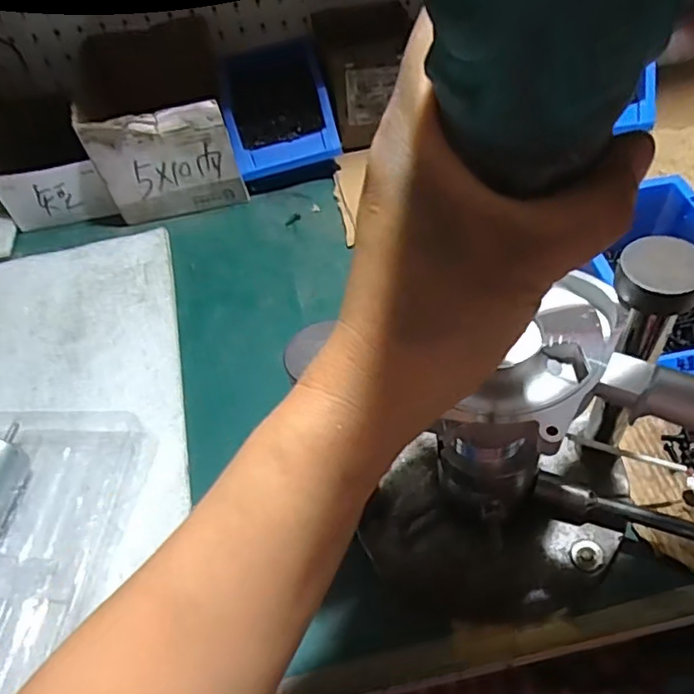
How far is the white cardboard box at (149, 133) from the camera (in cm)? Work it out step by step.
Edge pixels: (129, 30), (174, 216)
Actual size ≈ 21.3 cm
Size in the image = √((174 − 129)² + (216 − 30)²) = 191 px
Focal length ≈ 570 px
Depth = focal length × actual size ÷ size in the image = 570 × 21.3 ÷ 191 = 63.6 cm
